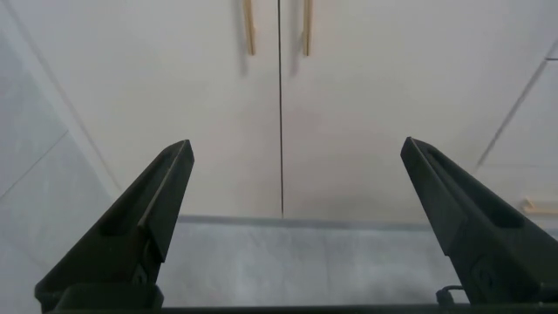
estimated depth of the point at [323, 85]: 46.1 cm
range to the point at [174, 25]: 40.1 cm
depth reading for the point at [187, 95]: 48.2 cm
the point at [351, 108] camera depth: 49.2 cm
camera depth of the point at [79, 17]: 39.5 cm
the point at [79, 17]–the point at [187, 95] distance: 18.0 cm
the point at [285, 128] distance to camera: 52.7 cm
